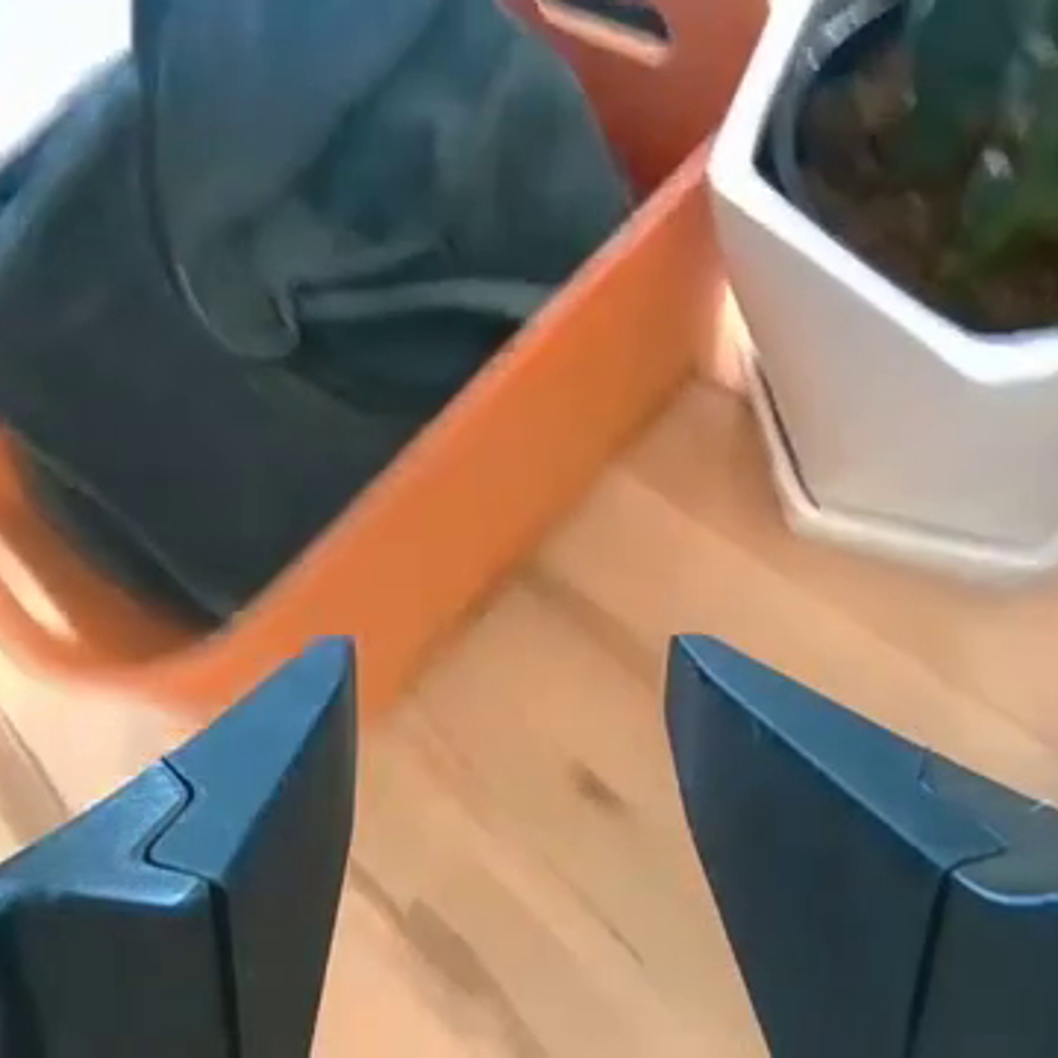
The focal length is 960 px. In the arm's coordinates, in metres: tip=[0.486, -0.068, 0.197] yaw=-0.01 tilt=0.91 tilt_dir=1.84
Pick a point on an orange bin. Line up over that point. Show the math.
Orange bin: pixel (448, 524)
Going straight down, the gripper lands at: (711, 911)
Error right in the image ≈ -0.050 m
Error up in the image ≈ 0.092 m
Image right, in the arm's axes = (cos(yaw), sin(yaw)) = (cos(-0.01), sin(-0.01)) = (1.000, -0.010)
Image up, in the arm's axes = (-sin(yaw), cos(yaw)) = (0.010, 1.000)
Move = error right × image right + error up × image up = -0.050 × (1.000, -0.010) + 0.092 × (0.010, 1.000) = (-0.049, 0.092) m
New position = tip + move = (0.486, -0.068) + (-0.049, 0.092) = (0.437, 0.024) m
Distance to move = √((-0.049)² + 0.092²) = 0.104 m
Lined up before the move (within 0.02 m)? 0.104 ≥ 0.02, so no
